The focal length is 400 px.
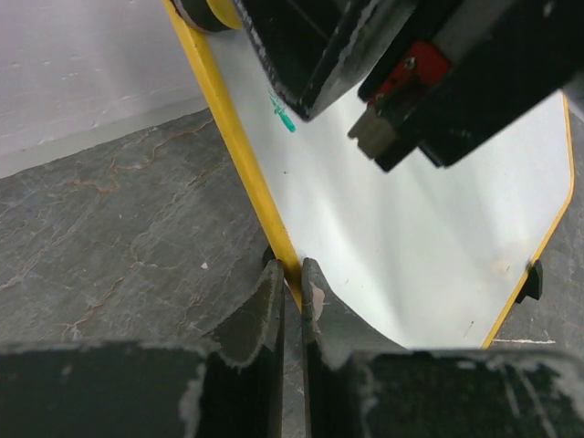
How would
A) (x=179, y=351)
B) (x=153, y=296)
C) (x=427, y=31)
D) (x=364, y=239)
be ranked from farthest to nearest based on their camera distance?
1. (x=153, y=296)
2. (x=364, y=239)
3. (x=427, y=31)
4. (x=179, y=351)

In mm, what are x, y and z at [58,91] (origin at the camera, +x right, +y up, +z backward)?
(-163, 89, -277)

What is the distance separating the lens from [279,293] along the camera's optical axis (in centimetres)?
11.3

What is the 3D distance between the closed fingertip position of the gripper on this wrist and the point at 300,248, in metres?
0.008

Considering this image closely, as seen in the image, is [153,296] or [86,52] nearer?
[153,296]

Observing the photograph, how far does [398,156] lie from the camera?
0.063 meters

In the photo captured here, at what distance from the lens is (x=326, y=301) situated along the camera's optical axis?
0.335 ft

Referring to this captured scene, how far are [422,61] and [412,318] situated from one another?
0.165m

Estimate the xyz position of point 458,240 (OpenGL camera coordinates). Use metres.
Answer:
(0.096, -0.012, -0.226)

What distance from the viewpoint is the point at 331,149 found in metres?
0.164

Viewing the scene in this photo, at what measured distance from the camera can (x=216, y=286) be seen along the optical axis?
26.2 cm

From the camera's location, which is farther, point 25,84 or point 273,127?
point 25,84

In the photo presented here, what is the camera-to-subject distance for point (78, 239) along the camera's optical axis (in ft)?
0.832

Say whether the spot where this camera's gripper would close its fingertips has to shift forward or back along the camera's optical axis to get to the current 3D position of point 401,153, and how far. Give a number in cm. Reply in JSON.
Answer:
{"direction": "back", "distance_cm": 8.7}

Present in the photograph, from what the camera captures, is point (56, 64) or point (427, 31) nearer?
point (427, 31)

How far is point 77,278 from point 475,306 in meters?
0.244

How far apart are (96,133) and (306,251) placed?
22.9 centimetres

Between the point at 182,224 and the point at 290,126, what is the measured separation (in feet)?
0.508

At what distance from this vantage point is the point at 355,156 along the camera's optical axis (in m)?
0.172

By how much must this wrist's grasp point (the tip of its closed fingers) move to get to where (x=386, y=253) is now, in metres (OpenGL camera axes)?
(0.044, 0.003, -0.038)

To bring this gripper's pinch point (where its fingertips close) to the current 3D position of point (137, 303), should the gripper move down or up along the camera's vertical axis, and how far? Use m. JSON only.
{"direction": "down", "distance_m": 0.033}

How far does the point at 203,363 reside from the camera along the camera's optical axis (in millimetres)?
34

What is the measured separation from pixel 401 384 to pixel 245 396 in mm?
23

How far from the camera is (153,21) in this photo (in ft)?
0.925

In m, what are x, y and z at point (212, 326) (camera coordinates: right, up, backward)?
(-0.050, -0.067, -0.248)

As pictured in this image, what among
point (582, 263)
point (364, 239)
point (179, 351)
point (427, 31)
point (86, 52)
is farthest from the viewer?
point (582, 263)

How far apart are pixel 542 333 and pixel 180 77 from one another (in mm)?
372
